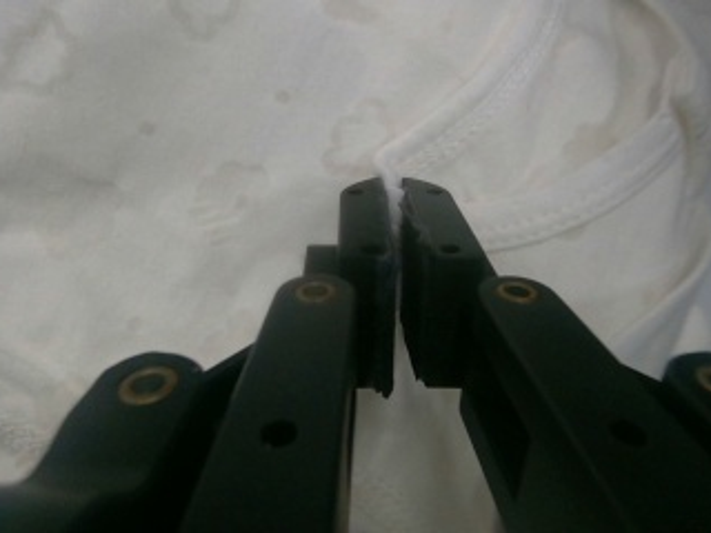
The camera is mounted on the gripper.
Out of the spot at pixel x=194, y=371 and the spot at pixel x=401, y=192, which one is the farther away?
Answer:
The spot at pixel x=401, y=192 is farther.
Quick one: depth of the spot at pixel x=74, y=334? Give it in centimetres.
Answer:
Roughly 10.3 centimeters.
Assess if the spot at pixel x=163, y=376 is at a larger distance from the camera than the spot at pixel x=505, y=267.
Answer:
No.
